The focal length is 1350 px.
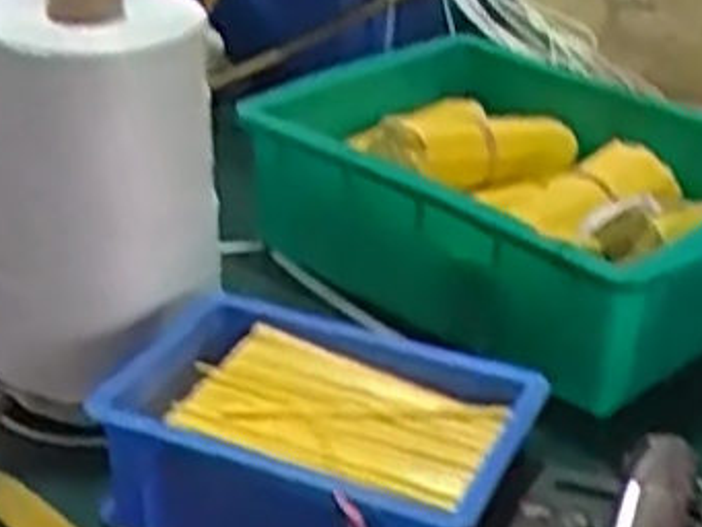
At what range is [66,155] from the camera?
0.520 meters

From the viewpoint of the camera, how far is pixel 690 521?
46.3 cm

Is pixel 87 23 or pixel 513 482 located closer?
pixel 513 482

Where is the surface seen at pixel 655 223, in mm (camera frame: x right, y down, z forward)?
(127, -17, 568)

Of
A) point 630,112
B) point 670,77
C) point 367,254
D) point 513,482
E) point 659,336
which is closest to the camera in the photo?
point 513,482

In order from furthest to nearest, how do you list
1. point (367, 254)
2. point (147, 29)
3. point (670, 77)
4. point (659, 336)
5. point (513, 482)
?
point (670, 77), point (367, 254), point (659, 336), point (147, 29), point (513, 482)

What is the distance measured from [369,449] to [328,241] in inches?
7.34

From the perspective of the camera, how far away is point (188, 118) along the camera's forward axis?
1.725 feet

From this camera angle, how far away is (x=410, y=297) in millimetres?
618

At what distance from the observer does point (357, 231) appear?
2.105 ft

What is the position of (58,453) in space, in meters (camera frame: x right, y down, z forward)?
(-0.117, 0.077, 0.541)

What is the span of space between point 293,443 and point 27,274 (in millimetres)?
140

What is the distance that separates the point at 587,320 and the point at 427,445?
0.100m

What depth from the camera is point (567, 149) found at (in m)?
0.708

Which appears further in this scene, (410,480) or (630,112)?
(630,112)

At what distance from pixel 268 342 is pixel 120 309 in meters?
0.081

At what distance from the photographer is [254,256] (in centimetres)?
69.0

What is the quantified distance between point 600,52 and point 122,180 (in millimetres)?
383

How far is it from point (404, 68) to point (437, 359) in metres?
0.274

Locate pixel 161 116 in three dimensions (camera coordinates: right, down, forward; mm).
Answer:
(-73, -57, 518)

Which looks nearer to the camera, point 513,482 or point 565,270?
point 513,482

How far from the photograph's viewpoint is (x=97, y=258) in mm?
551

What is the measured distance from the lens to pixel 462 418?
0.496m
